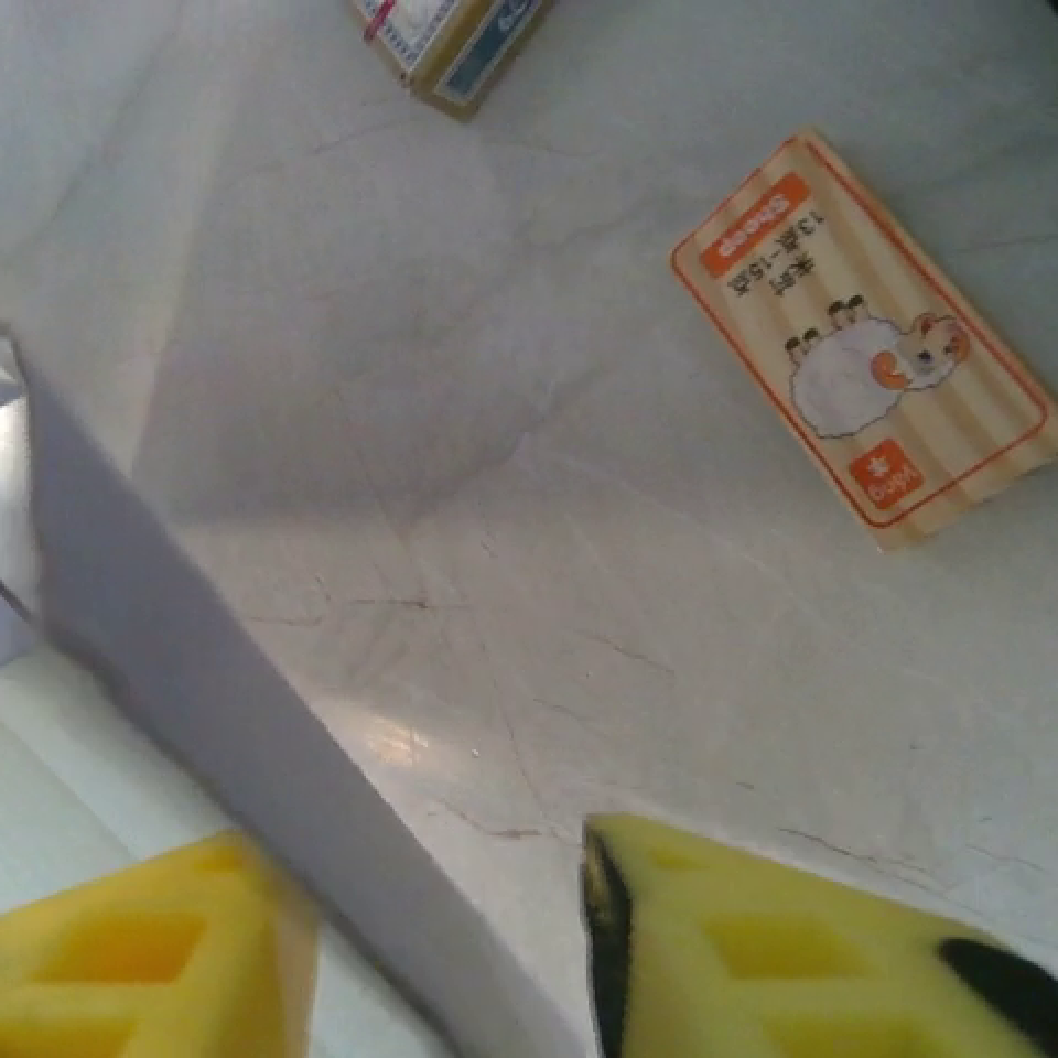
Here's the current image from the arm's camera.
Which way should the wrist camera pan, right or left, to push the orange-striped card pack out of the image soonest?
Answer: Left
If you stood opposite the camera facing the lens, which side is the orange-striped card pack on, left or right?
Answer: Left
